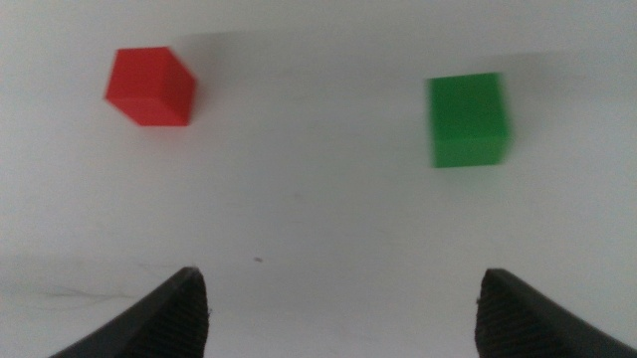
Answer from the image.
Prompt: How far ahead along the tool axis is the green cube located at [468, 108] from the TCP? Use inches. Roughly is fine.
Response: Estimated 8 inches.

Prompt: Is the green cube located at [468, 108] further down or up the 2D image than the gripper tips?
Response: The green cube located at [468, 108] is further up in the 2D image.

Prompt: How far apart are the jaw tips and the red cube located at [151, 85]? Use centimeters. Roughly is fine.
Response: About 31 centimeters.

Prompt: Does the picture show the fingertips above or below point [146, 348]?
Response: The fingertips appear above point [146, 348] in the picture.

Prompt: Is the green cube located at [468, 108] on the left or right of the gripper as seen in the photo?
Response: Should be right.

